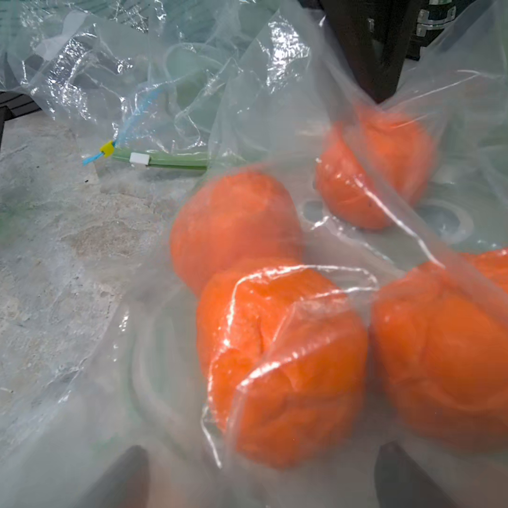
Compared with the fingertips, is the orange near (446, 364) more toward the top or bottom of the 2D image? top
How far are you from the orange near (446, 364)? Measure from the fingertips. 6.6 centimetres
